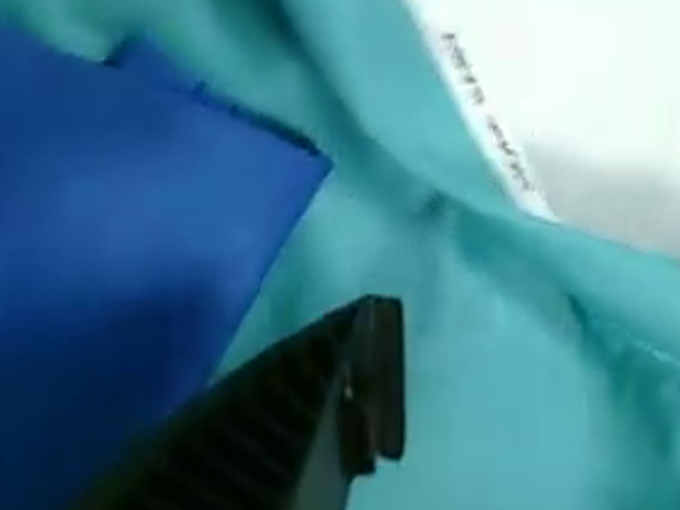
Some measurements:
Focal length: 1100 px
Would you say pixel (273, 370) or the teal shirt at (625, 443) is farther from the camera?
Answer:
The teal shirt at (625, 443).
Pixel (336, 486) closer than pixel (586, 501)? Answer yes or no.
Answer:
Yes.
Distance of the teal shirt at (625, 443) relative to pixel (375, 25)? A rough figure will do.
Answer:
0.09 m.
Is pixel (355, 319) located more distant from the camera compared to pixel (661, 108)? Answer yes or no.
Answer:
No.
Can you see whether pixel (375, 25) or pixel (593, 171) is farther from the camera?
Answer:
Pixel (593, 171).
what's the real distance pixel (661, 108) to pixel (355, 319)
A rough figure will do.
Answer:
0.06 m.
